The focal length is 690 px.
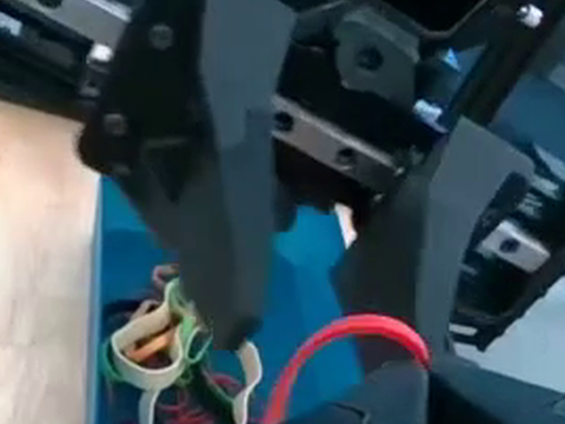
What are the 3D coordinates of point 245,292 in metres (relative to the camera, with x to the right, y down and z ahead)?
(-0.006, 0.014, 0.119)

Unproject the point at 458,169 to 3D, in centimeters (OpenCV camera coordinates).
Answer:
(4.4, -1.0, 16.6)

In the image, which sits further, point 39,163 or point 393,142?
point 39,163

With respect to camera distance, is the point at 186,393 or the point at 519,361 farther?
the point at 519,361

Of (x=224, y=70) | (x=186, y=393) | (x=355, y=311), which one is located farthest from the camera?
(x=186, y=393)

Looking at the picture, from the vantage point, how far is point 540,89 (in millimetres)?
1967

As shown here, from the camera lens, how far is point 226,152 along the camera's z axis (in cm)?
13.5

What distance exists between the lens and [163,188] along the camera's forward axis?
15.6 centimetres

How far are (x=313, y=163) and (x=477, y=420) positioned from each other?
0.420 feet

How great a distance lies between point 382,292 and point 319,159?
0.045m

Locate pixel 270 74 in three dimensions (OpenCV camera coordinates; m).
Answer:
(-0.002, -0.029, 0.149)

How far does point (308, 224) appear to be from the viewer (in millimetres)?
567

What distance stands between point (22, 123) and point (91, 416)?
0.294 metres

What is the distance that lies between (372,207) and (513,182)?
0.042 meters

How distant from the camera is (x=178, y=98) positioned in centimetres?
15.9

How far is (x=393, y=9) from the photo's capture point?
18.3 centimetres

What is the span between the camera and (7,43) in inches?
7.08

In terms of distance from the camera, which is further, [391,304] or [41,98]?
[41,98]

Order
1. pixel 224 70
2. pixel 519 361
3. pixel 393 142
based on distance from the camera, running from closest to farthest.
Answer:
pixel 224 70 < pixel 393 142 < pixel 519 361

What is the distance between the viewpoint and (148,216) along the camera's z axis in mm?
159

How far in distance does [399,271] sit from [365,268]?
1.9 centimetres

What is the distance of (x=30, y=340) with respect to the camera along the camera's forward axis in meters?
0.448

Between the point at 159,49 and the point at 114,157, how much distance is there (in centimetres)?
3.0
